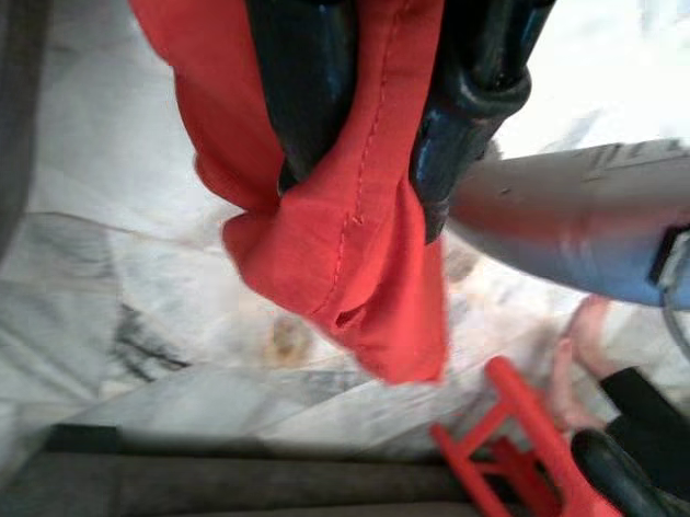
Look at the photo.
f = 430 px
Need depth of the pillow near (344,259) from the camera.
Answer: I'd estimate 70 mm.
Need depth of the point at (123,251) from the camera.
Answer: I'd estimate 767 mm.
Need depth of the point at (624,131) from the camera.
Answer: I'd estimate 925 mm.
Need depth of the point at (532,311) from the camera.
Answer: I'd estimate 1147 mm.
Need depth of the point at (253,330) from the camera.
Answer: I'd estimate 917 mm.
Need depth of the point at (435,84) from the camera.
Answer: I'd estimate 57 mm.
